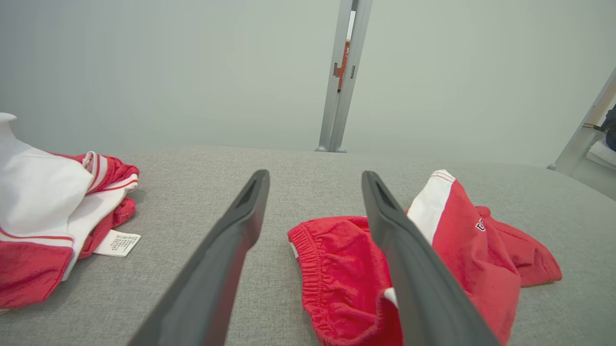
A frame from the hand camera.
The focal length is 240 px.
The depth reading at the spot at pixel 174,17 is 0.556 metres.
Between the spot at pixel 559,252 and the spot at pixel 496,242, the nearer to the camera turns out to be the spot at pixel 496,242.
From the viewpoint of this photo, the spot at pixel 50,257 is 0.172 metres away.
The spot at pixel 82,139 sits 0.675 metres from the camera.
